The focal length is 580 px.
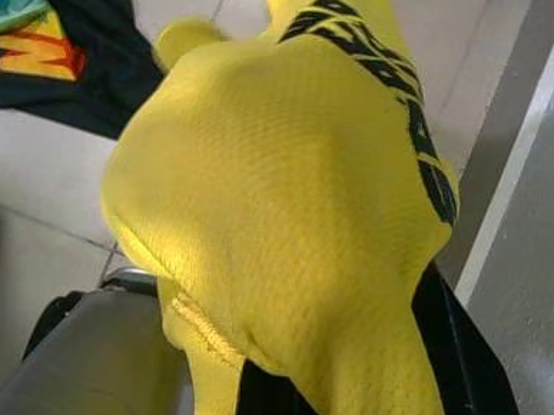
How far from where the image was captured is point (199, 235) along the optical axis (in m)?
0.075

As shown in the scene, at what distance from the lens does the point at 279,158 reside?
6.8 centimetres

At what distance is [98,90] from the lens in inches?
24.40

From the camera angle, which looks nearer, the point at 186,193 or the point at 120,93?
the point at 186,193

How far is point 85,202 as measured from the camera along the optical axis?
2.099ft

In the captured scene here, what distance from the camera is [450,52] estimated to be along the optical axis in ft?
2.134

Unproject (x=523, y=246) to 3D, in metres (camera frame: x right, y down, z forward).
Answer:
(0.233, 0.037, 0.546)

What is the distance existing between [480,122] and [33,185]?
1.667ft

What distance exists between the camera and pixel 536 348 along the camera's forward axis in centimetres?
47.8

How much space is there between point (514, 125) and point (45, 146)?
508mm

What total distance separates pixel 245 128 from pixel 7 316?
65.4 centimetres

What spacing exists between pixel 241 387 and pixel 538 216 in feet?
1.739

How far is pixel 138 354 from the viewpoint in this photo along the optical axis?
25.0 cm

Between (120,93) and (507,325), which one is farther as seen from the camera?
(120,93)

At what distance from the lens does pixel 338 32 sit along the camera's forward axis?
105 millimetres

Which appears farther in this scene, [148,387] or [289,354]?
[148,387]

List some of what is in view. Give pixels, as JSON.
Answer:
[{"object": "yellow mesh garment", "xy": [289, 199]}]

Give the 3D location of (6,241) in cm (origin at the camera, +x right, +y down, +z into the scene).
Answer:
(-29.4, 3.5, 63.7)
